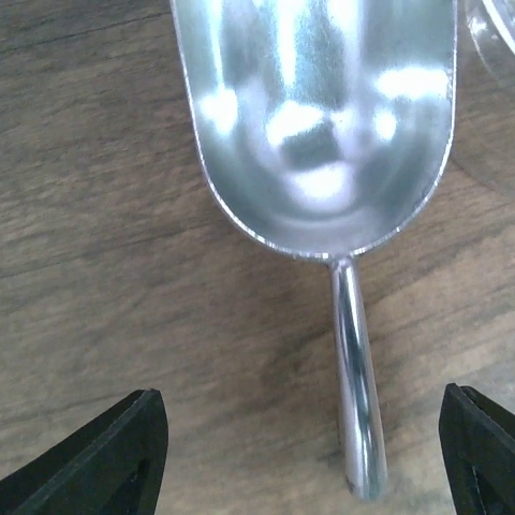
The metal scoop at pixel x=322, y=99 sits 3 inches from the gripper's fingertips.
